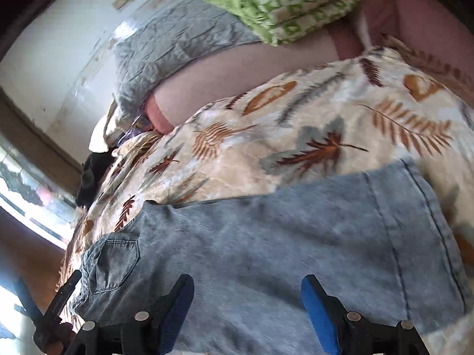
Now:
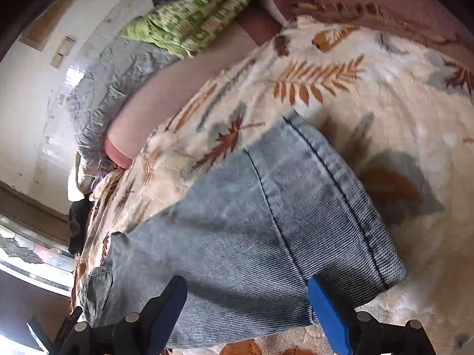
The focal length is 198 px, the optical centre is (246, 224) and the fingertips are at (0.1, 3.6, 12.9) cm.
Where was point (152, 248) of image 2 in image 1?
[218, 237]
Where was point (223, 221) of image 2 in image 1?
[337, 237]
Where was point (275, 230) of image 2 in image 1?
[392, 260]
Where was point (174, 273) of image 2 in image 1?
[256, 276]
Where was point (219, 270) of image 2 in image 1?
[328, 286]
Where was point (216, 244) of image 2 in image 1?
[331, 258]
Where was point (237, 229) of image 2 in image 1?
[355, 251]
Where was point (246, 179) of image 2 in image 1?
[363, 203]
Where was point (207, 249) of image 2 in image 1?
[318, 261]
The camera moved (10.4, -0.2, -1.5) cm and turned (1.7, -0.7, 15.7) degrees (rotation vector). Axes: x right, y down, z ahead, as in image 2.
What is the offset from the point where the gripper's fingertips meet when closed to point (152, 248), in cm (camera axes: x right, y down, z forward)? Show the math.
Same point in image 1: (218, 237)
Lens distortion: too large to triangulate
Depth by eye ≈ 24.7 cm
Right of the camera ≈ -12.8 cm
Down from the camera ≈ 3.2 cm
Offset = (right, down, depth) - fingertips = (-12.8, 3.2, 24.7) - (0.1, 3.6, 12.9) = (-12.9, -0.4, 11.8) cm
Is that point where the fingertips would close? no
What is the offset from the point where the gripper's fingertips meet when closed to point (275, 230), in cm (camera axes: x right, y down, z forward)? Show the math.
Same point in image 1: (392, 260)
Lens distortion: too large to triangulate
Depth by eye ≈ 13.7 cm
Right of the camera = (x - centre x) * depth / focal length = (275 - 246) * 13.7 / 198 = 2.0 cm
Down from the camera = (y - centre y) * depth / focal length = (230 - 224) * 13.7 / 198 = 0.4 cm
Offset = (right, down, depth) - fingertips = (2.0, 0.4, 13.7) - (0.1, 3.6, 12.9) = (1.9, -3.2, 0.8) cm
Is that point where the fingertips would close? no
